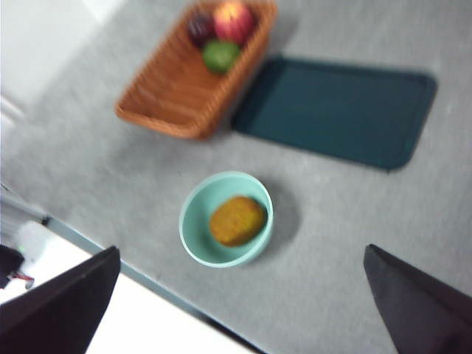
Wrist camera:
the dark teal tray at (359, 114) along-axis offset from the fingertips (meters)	0.357
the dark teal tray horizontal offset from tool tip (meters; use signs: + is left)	-0.163
